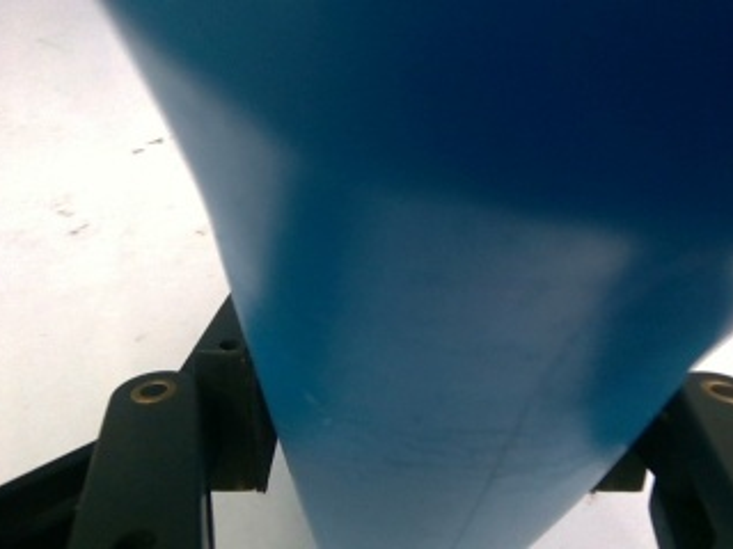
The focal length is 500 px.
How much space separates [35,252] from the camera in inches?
7.94

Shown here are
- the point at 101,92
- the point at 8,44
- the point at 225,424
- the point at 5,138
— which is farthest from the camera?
the point at 8,44

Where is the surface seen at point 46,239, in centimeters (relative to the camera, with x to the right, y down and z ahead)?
(-13.4, -1.5, 20.6)

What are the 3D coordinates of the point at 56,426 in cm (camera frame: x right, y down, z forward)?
(-10.2, 5.0, 16.1)

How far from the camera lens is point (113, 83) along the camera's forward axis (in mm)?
270

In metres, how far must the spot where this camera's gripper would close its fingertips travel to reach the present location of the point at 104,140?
0.201

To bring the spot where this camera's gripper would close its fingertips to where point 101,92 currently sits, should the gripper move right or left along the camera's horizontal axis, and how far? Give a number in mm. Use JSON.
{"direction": "left", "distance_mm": 150}

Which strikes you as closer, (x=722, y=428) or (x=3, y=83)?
(x=722, y=428)

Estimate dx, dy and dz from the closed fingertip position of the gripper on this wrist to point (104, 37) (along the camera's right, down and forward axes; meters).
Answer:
(-0.165, -0.149, 0.183)

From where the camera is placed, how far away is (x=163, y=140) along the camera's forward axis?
24.3 cm

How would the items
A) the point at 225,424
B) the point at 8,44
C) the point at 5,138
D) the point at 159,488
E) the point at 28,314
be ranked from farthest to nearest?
the point at 8,44 → the point at 5,138 → the point at 28,314 → the point at 225,424 → the point at 159,488

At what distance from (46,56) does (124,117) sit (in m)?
0.082

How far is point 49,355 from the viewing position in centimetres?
17.5

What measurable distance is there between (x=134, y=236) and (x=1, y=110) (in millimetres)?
124

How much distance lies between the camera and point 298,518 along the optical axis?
148 millimetres

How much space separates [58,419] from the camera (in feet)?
0.532

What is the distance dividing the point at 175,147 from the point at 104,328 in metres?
0.101

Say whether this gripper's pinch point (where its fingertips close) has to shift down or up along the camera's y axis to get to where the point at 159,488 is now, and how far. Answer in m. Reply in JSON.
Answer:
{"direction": "down", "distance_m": 0.017}

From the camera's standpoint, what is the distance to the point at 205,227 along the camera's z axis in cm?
21.2

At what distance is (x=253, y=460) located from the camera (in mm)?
79

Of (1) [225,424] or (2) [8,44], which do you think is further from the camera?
(2) [8,44]

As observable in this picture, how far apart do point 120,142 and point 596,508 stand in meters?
0.251

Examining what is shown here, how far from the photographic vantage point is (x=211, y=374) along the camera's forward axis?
0.079 meters

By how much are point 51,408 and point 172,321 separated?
48 mm

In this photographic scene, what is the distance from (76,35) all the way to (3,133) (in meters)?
0.092

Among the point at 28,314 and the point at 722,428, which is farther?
the point at 28,314

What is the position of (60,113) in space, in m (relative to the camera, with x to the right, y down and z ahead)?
(-0.158, -0.084, 0.253)
